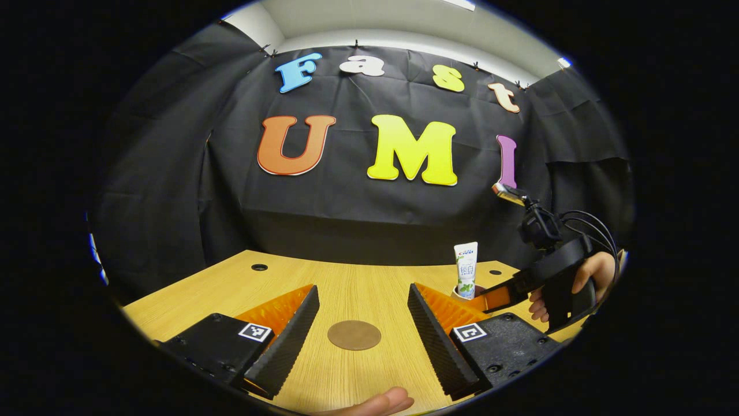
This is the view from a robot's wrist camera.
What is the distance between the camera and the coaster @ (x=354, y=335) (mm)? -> 244 mm
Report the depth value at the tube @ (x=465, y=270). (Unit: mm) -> 274 mm
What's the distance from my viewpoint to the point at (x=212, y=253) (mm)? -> 512 mm
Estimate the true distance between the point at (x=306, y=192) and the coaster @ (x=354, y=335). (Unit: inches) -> 19.5 in
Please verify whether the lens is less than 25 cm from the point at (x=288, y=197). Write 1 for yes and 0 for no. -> 0
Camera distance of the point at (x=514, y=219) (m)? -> 0.651 m
